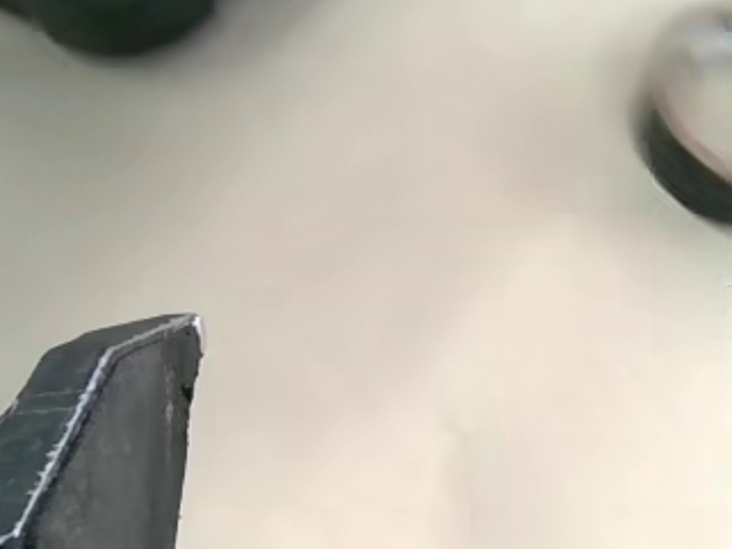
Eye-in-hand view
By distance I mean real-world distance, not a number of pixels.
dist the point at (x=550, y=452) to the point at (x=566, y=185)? 62 mm
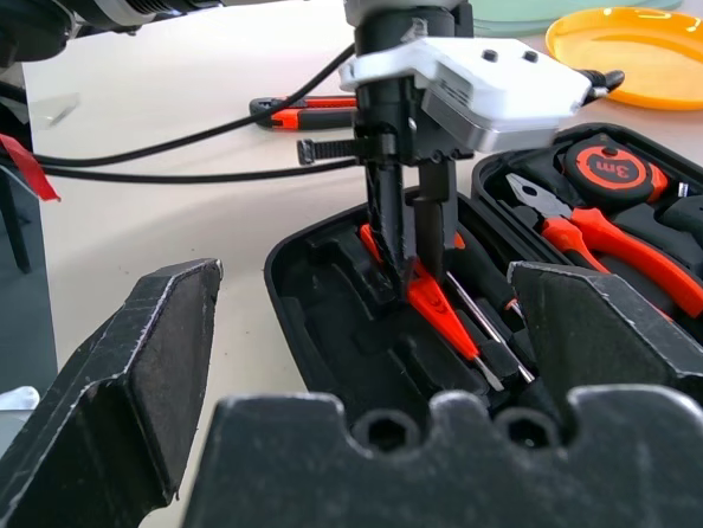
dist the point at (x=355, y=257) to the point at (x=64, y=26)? 200 mm
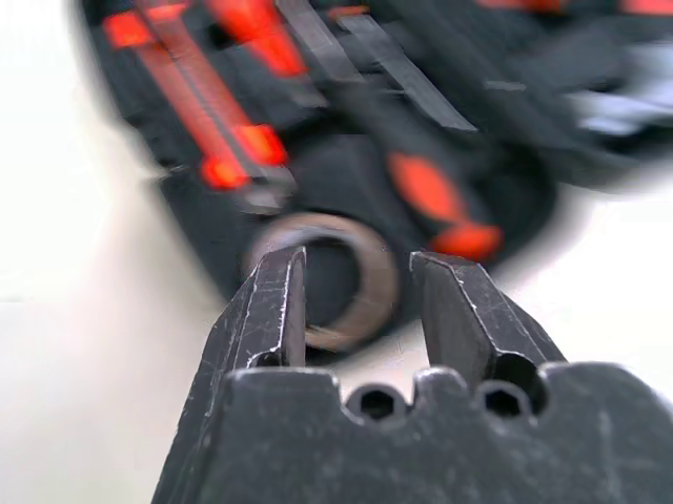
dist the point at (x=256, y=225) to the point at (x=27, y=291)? 108 mm
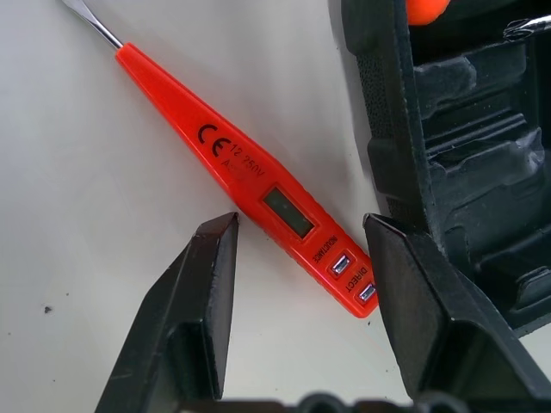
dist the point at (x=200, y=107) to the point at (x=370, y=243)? 64 mm
